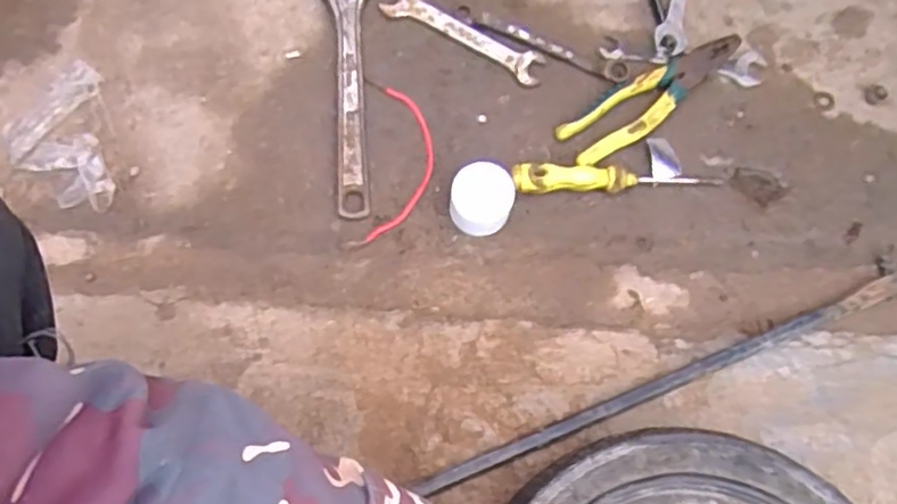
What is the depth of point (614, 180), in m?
0.652
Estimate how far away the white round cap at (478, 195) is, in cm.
65.9
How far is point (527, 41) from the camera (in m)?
0.683
